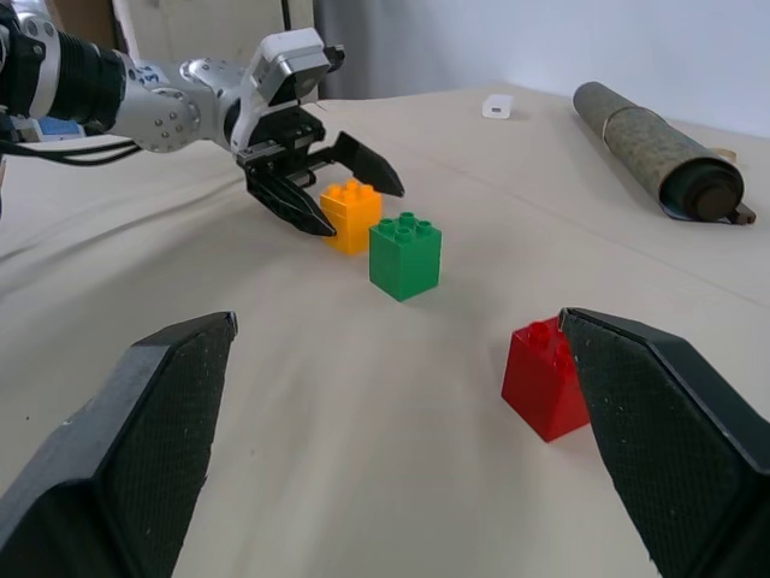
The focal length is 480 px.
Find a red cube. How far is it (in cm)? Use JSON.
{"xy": [549, 375], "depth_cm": 18.7}
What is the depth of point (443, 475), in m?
0.19
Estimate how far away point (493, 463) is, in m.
0.19
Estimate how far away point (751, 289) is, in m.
0.29
